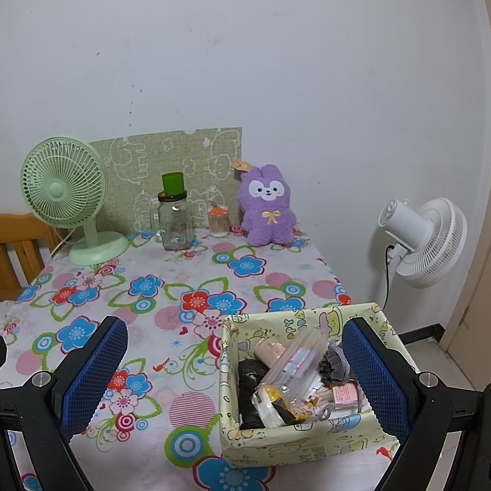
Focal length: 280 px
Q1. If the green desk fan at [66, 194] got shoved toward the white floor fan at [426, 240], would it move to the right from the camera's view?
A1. Yes

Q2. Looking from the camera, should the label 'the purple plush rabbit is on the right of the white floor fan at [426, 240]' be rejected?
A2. Yes

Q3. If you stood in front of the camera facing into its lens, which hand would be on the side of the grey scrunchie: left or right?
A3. Left

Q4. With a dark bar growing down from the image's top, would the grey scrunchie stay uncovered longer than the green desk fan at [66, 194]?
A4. Yes

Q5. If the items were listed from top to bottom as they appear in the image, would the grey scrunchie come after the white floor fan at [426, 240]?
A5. Yes

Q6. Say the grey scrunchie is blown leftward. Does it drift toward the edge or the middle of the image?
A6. The middle

